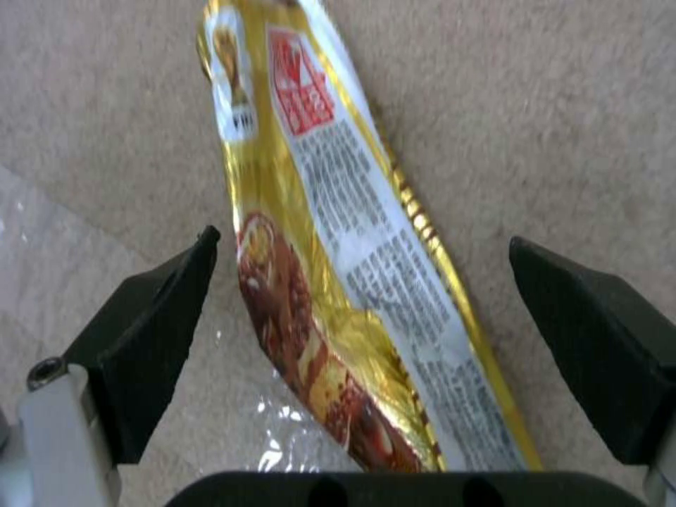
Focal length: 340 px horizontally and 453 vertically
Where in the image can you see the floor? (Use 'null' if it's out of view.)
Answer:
(563,127)
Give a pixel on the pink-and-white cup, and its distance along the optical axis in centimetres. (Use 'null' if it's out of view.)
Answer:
null
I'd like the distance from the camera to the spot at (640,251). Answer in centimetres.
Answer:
11.0 cm.
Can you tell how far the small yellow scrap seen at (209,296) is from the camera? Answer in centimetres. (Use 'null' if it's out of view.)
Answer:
null
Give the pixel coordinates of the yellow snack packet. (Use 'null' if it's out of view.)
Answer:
(346,282)
